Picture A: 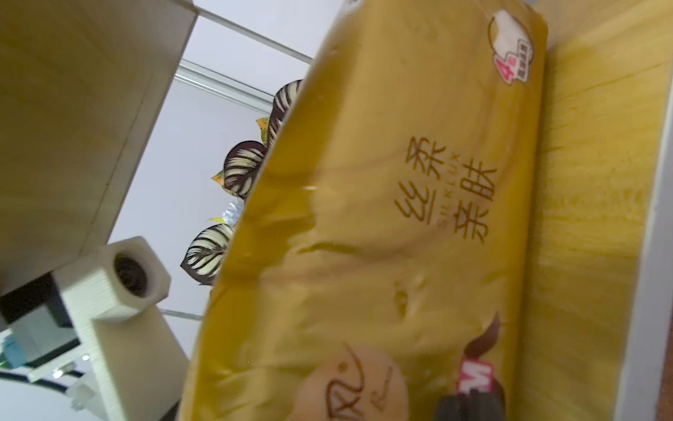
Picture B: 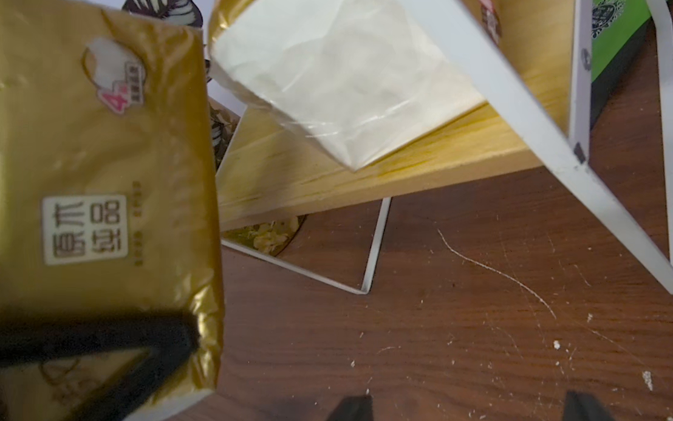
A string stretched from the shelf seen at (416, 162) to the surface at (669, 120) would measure 20.7 cm.
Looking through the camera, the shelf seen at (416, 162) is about 16.4 cm away.
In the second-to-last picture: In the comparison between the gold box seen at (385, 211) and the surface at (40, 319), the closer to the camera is the gold box seen at (385, 211).
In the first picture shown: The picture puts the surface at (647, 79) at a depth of 7.9 cm.
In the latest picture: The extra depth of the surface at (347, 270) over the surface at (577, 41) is 34.1 cm.
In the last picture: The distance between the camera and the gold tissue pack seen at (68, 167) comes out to 17.8 cm.
